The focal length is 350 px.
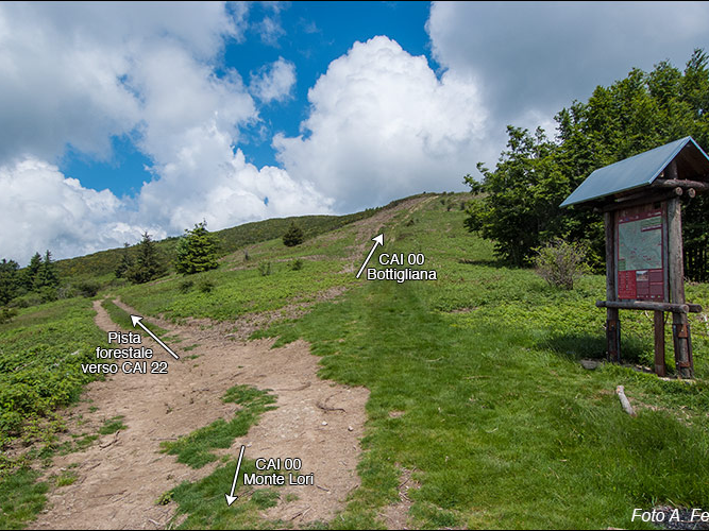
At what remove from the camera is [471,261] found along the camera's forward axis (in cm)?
3199

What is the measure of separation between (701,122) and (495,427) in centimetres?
2419

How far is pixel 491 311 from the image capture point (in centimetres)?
1354

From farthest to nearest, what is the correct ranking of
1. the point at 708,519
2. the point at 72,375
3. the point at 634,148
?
the point at 634,148 > the point at 72,375 > the point at 708,519

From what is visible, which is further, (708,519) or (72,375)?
(72,375)

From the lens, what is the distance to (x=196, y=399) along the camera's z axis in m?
9.32

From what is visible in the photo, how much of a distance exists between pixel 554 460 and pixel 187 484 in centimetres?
523

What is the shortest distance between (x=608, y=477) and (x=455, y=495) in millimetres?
1879

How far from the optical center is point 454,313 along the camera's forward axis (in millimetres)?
14464

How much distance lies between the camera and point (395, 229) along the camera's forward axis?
5475 cm

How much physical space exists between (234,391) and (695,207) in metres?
25.7

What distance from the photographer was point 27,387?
8709 mm

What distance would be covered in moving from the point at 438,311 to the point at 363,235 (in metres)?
39.5

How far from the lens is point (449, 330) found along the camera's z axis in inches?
480

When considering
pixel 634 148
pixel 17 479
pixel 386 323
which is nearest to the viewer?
pixel 17 479

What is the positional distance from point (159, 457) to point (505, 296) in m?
14.0

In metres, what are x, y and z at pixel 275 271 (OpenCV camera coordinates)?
(-7.87, 0.62, 35.28)

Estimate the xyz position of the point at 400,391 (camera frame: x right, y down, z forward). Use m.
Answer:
(1.08, 2.95, 8.03)

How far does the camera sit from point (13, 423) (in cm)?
717

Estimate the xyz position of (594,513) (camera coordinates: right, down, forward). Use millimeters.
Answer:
(2610, 2695, 3626)

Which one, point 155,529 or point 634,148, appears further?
point 634,148

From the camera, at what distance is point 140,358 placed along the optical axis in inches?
550
